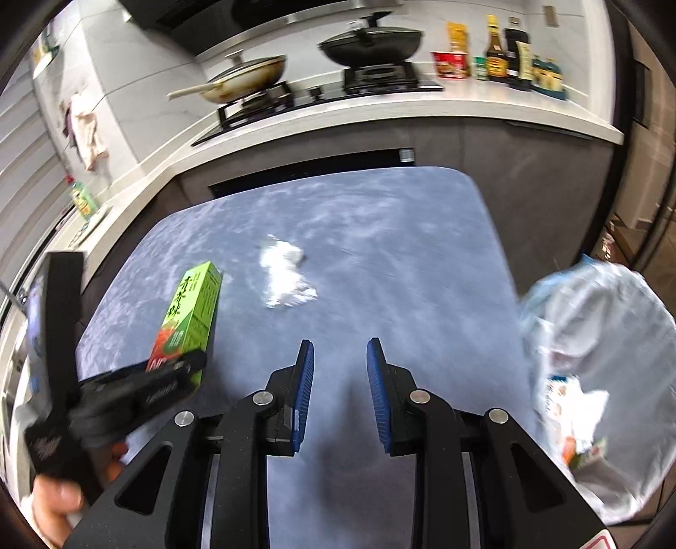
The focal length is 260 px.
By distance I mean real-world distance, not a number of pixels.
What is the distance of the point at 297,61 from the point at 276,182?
65.2 cm

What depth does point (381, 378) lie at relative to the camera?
86 millimetres

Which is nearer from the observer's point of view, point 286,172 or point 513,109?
point 513,109

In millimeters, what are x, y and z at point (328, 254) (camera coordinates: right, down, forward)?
(-12, -31, 272)

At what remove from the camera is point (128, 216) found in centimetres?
48.2

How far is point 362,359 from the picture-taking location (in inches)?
7.46

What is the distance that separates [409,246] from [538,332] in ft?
0.482

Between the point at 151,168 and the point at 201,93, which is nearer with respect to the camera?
the point at 201,93

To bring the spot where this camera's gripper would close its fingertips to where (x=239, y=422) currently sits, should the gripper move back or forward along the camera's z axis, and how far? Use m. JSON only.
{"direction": "back", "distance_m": 0.064}

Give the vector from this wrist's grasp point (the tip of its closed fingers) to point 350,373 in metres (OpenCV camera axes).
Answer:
(0.007, 0.029, 0.055)

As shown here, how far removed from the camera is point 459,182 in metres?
0.310

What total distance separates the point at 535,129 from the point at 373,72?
49.8 centimetres

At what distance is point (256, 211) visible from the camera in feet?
1.231

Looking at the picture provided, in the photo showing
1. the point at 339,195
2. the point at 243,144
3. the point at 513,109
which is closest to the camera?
the point at 339,195

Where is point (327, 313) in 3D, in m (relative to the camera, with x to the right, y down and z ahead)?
(-0.011, 0.025, 0.224)

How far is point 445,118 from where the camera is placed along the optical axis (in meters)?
0.456

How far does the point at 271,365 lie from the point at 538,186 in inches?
29.35

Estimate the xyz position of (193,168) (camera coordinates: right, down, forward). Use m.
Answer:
(-0.424, -0.336, 0.624)

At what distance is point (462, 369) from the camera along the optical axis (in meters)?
0.164

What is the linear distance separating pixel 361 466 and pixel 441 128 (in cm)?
61.3

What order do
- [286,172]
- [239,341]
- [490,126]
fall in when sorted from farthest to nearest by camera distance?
[286,172] > [490,126] > [239,341]

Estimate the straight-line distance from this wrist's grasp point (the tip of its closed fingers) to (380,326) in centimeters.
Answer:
8.1

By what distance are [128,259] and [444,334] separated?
24.33 inches

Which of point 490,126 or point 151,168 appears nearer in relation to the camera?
point 490,126

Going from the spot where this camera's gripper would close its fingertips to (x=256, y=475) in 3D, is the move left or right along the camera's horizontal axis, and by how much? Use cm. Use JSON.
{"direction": "left", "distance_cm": 2.1}

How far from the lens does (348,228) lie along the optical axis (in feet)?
0.955

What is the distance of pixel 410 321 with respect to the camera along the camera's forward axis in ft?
0.656
